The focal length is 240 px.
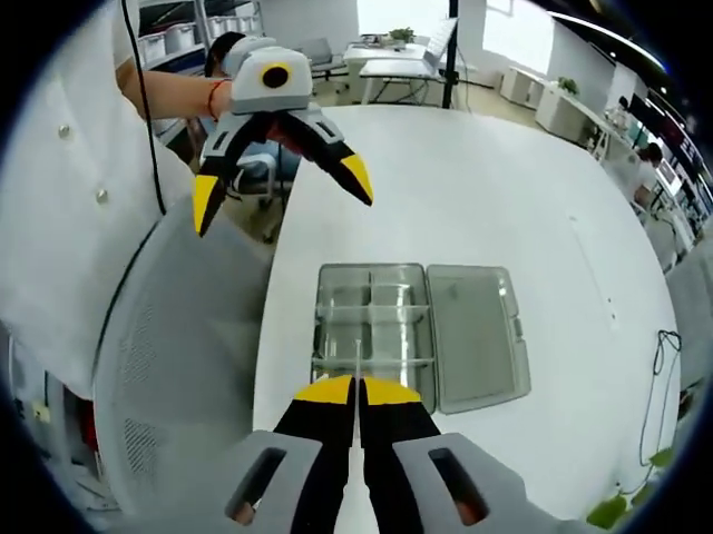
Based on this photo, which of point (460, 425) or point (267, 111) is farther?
point (460, 425)

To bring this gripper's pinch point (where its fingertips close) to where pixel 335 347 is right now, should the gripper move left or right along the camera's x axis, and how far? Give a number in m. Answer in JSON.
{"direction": "left", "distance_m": 0.028}

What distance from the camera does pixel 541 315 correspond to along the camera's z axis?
0.26 meters

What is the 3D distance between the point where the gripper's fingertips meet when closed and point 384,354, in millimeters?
131

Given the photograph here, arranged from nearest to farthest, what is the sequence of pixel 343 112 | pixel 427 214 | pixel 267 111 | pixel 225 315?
pixel 267 111
pixel 225 315
pixel 427 214
pixel 343 112

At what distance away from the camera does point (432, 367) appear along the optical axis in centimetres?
20.7

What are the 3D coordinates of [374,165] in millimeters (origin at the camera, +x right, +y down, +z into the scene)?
(34, -210, 426)

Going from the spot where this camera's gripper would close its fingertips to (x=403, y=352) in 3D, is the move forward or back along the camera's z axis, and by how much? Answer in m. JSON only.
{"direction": "forward", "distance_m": 0.125}

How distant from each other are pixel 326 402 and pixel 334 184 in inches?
15.13

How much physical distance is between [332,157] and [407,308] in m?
0.17

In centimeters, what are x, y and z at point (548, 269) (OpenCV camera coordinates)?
(31.1, -0.5, 29.1)

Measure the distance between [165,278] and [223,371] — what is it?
0.12 metres

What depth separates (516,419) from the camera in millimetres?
193

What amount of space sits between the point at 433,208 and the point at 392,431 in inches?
13.93

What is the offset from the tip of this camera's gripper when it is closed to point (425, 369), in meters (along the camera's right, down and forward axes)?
(0.067, 0.040, 0.100)

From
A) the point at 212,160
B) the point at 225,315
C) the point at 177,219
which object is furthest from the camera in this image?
the point at 225,315

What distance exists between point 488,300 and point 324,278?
0.20 m

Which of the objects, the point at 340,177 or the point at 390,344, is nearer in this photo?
the point at 340,177

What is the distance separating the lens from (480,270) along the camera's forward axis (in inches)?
10.38

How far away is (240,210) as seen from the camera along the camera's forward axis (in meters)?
1.41

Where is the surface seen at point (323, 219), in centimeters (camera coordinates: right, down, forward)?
(-5.2, -8.3, 35.8)

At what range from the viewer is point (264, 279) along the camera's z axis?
316mm

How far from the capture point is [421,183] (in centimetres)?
39.4

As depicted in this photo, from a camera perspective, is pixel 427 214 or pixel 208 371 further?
pixel 427 214

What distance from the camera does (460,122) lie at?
0.54 metres

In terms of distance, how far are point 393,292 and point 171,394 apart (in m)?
0.29

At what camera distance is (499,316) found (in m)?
0.24
